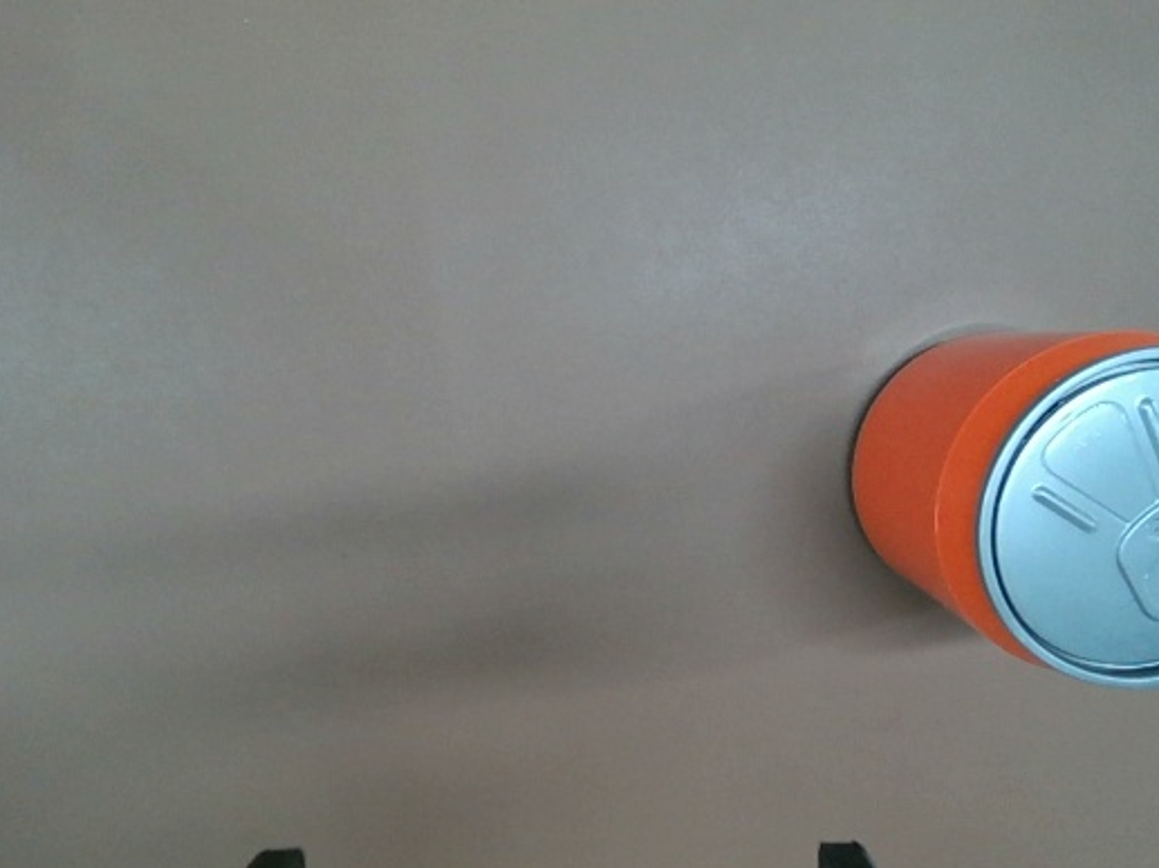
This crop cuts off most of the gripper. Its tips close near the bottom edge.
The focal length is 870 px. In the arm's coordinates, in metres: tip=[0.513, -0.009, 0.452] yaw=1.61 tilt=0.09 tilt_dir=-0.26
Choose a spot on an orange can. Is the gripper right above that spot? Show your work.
Orange can: pixel (1106, 499)
Going straight down, the gripper lands at: (617, 493)
Error right in the image: about 0.231 m
Error up in the image: about 0.026 m
Image right, in the arm's axes = (cos(yaw), sin(yaw)) = (cos(1.61), sin(1.61)) = (-0.039, 0.999)
Image up, in the arm's axes = (-sin(yaw), cos(yaw)) = (-0.999, -0.039)
Move = error right * image right + error up * image up = 0.231 * (-0.039, 0.999) + 0.026 * (-0.999, -0.039) = (-0.035, 0.230) m
Target = tip + move = (0.513, -0.009) + (-0.035, 0.230) = (0.478, 0.221) m
Distance to move = sqrt((-0.035)^2 + 0.230^2) = 0.233 m
Lined up (within 0.02 m)? 0.233 >= 0.02, so no
